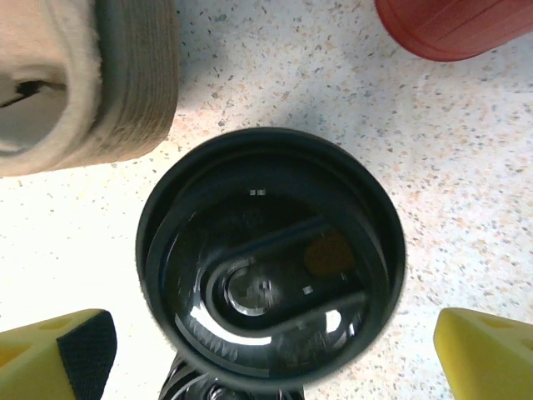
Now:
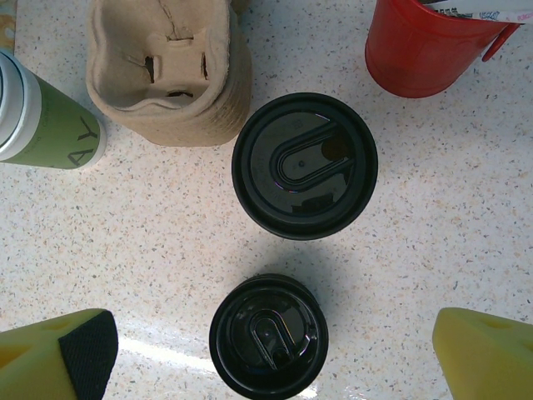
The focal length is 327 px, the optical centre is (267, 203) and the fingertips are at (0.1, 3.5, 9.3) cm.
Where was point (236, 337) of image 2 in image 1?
out of view
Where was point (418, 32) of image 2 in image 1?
out of view
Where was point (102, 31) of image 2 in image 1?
out of view
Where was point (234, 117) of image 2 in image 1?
[147, 129]
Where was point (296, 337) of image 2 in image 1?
out of view
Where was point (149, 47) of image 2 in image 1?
out of view
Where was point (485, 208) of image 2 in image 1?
[521, 228]
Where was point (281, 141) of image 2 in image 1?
[224, 246]
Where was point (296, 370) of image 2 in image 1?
out of view
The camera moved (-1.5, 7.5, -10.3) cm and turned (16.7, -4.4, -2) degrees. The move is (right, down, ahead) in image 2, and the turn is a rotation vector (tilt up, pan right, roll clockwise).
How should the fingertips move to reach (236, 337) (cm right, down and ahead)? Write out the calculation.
Match in image 1: out of view, so can't triangulate
Estimated depth: about 26.0 cm
Right of the camera = (x - centre x) * depth / focal length = (236 - 267) * 26.0 / 327 = -2.5 cm
Down from the camera = (y - centre y) * depth / focal length = (337 - 203) * 26.0 / 327 = 10.7 cm
From the fingertips = (right, down, depth) - fingertips = (-2.5, 10.7, 26.0) - (0.1, 3.5, 9.3) = (-2.6, 7.2, 16.7) cm
Would the fingertips close on that exact spot? no
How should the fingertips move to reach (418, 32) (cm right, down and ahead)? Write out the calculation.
Match in image 1: out of view, so can't triangulate
Estimated depth: about 21.1 cm
Right of the camera: about 9.9 cm
Down from the camera: about -11.1 cm
From the fingertips = (right, down, depth) - fingertips = (9.9, -11.1, 21.1) - (0.1, 3.5, 9.3) = (9.8, -14.6, 11.8) cm
Would the fingertips close on that exact spot? no
